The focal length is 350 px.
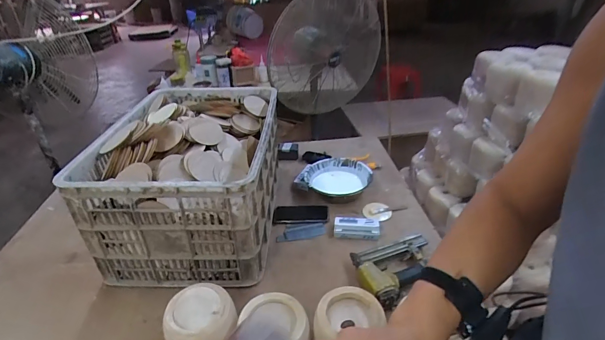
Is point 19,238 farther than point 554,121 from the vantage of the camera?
Yes

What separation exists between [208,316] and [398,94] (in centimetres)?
237.9

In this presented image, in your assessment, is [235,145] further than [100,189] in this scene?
Yes

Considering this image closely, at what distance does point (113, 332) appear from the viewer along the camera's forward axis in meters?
0.724

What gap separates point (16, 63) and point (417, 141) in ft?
5.320

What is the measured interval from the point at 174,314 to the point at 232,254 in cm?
18.9

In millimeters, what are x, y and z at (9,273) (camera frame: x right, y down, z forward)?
(-713, 252, 846)

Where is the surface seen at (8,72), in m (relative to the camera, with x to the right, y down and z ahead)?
(-0.913, -0.303, 1.078)

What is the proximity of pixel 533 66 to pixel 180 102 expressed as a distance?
1.106m

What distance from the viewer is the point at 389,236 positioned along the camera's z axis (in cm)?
92.9

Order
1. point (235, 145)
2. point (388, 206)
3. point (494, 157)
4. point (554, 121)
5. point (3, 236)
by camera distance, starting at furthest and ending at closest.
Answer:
point (3, 236) > point (494, 157) > point (388, 206) > point (235, 145) > point (554, 121)

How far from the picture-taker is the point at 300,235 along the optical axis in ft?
3.168

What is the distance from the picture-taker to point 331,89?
5.685 feet

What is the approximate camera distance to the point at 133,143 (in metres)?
0.787

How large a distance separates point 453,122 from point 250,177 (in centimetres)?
108.5

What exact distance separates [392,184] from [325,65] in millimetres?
517

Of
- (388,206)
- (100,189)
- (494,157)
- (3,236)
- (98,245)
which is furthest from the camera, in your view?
(3,236)

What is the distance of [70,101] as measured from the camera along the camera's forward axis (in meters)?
1.304

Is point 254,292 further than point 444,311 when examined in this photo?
Yes

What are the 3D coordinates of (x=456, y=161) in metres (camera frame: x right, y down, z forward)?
(0.547, -0.030, 1.237)

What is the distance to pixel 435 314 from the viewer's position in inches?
15.30

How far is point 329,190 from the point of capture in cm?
103.2

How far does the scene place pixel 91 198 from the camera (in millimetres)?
693
